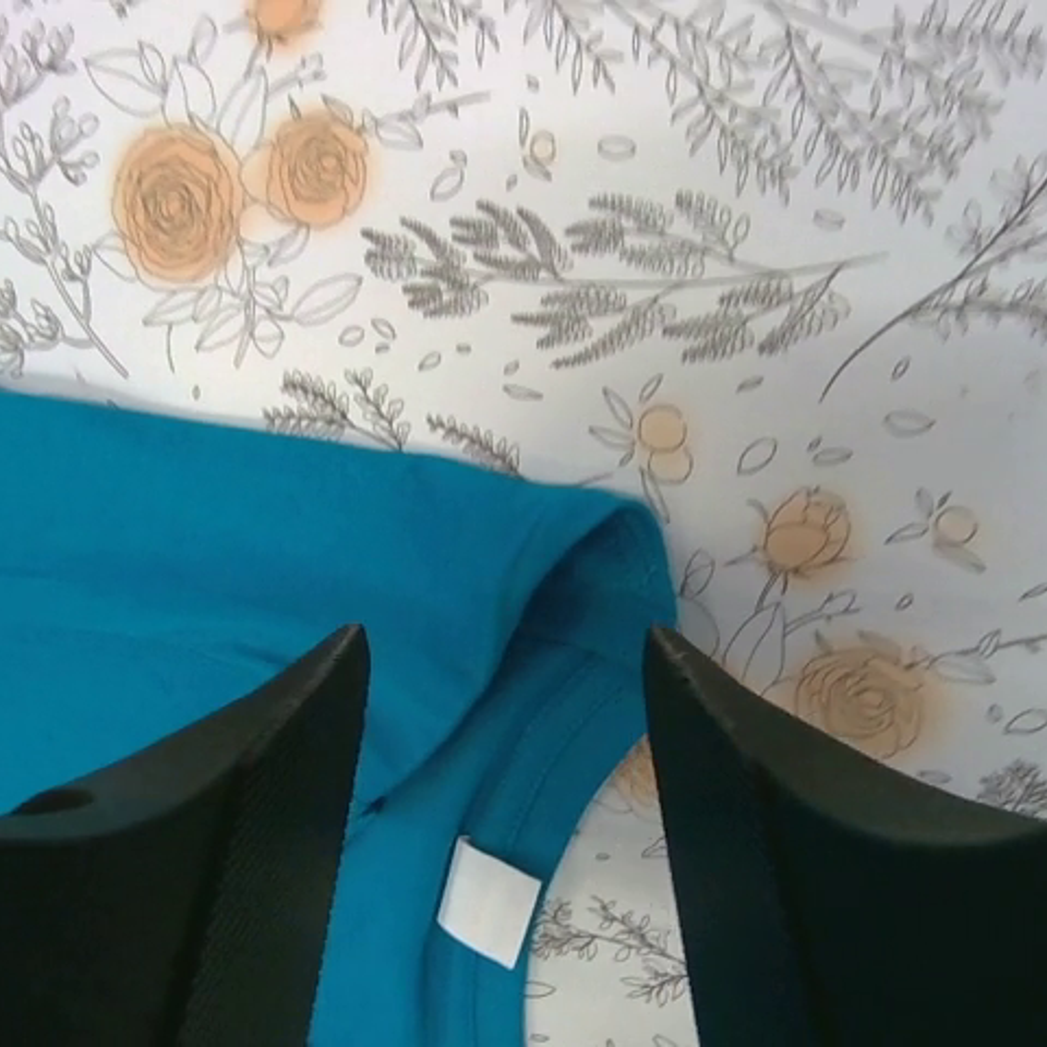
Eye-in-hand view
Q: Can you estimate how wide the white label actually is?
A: 1 in
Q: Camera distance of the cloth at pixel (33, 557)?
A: 9 in
